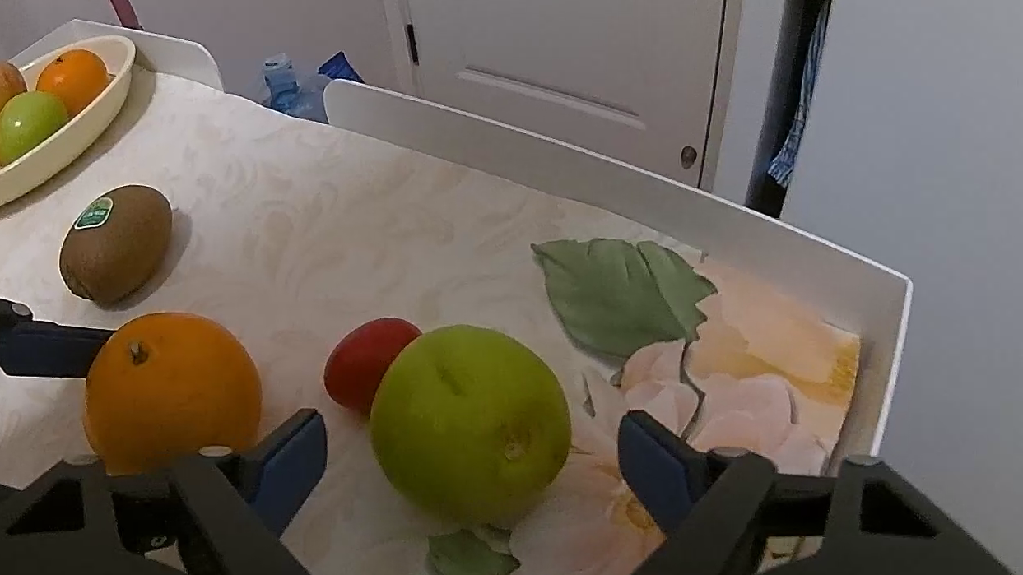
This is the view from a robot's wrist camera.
Measured across, the green apple comes to 5.2 cm.
Comparing the green apple and the floral tablecloth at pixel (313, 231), the smaller distance from the camera belongs to the green apple.
In this image, the depth of the small red fruit is roughly 18.5 cm.
